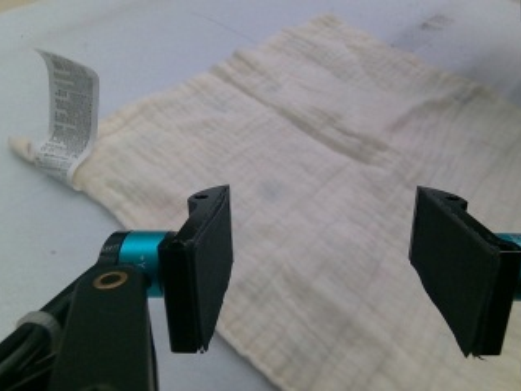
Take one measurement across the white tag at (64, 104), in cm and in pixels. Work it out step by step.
Physical size ≈ 6.9 cm
Endpoints: (42, 170), (78, 63)
Apparent size = √((78 − 42)² + (170 − 63)²) = 113 px
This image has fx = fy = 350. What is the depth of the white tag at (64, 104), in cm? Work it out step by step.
Depth = focal length × physical size ÷ apparent size = 350 × 6.9 ÷ 113 = 21.4 cm
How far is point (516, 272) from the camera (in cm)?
6.9
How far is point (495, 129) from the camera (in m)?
0.29
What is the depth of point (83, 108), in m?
0.21
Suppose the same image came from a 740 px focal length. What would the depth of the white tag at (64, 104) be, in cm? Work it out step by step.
Depth = focal length × physical size ÷ apparent size = 740 × 6.9 ÷ 113 = 45.2 cm
